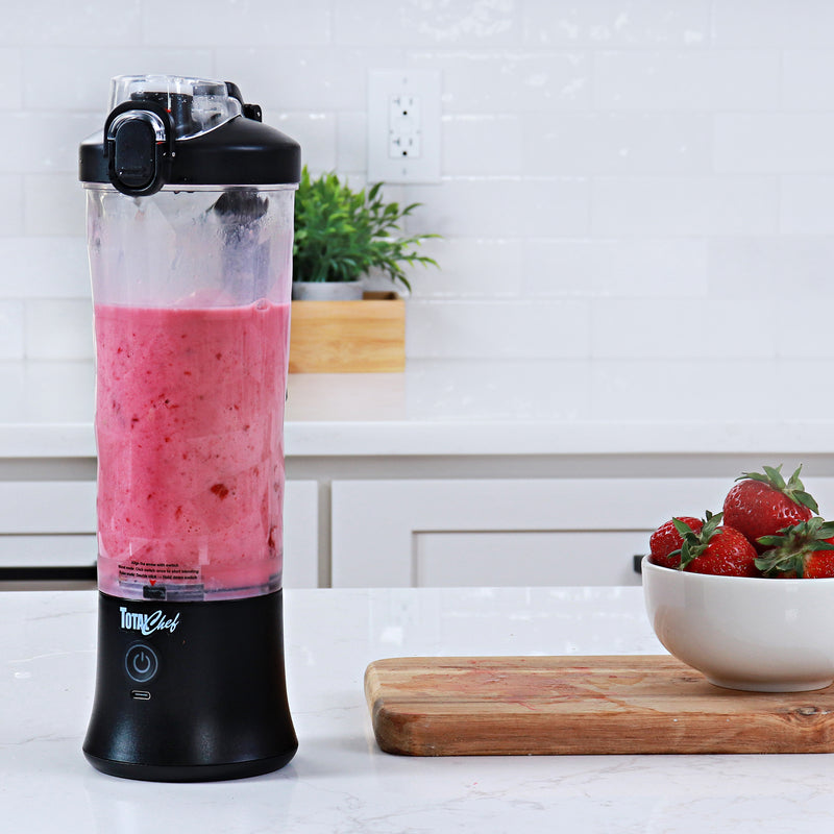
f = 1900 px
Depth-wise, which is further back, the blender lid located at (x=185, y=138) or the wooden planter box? the wooden planter box
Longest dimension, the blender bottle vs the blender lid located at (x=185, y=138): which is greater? the blender bottle
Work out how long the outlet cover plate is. about 11.8 cm
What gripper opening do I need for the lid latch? about 2.5 cm
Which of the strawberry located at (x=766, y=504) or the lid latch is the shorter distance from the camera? the lid latch
